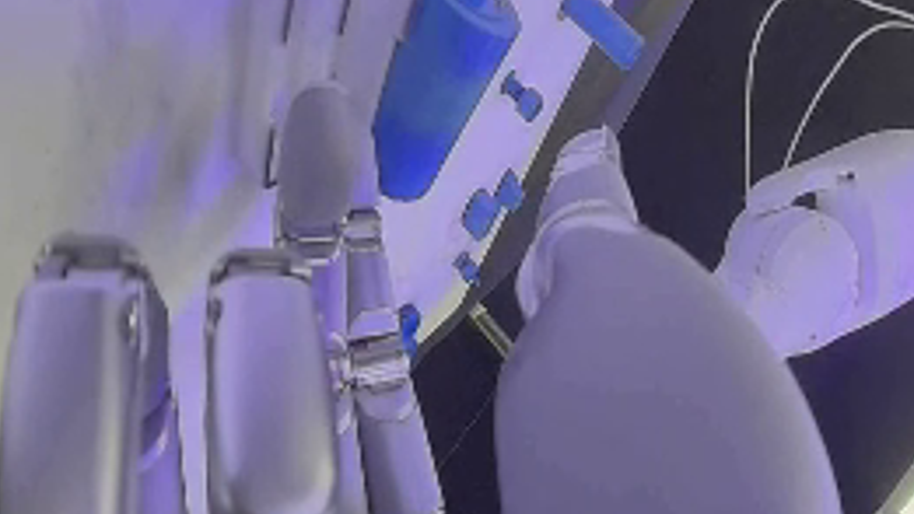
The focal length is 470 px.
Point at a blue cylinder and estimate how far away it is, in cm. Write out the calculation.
Position in the image: (435, 75)
Edges: (388, 64), (481, 98)
Size in the image = sqrt((481 - 388)^2 + (98 - 64)^2) = 99 px
Real size ≈ 3.0 cm
Distance from the camera = focal length * real size / size in the image = 470 * 3.0 / 99 = 14.2 cm
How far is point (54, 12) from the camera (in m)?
0.064
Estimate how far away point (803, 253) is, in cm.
26.7
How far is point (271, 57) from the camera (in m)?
0.114
